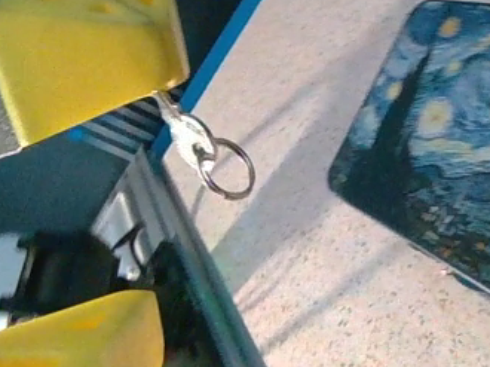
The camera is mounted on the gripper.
The Euclidean distance from the gripper fingertips to the key @ (x=189, y=138) is 6.1 cm.
